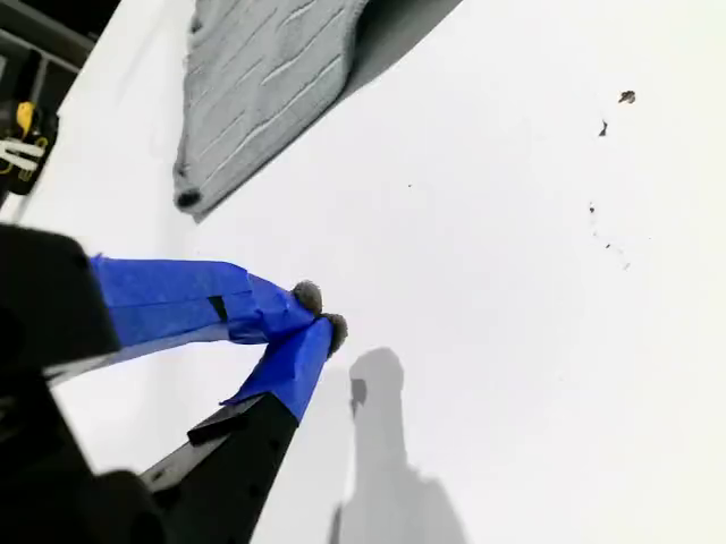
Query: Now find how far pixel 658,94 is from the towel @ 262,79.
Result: Around 19.8 cm
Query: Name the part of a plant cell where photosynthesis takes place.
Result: The chloroplast
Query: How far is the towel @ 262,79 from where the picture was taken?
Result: Around 26.4 cm
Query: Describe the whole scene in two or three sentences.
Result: A black gripper with blue tape wrapped around its fingers reaches over a white surface, casting a shadow on it. A grey ribbed cloth lies near the top of the view, and a few small dark marks are scattered on the right. Some dark items with a bit of yellow are partly visible at the upper left.
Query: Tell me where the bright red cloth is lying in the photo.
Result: The cloth is grey rather than red, and it lies near the top of the photo, left of centre.
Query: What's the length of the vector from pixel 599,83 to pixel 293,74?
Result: Around 15.3 cm
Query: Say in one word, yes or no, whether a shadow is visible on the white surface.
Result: Yes
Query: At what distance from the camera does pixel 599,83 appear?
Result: Around 13.0 cm
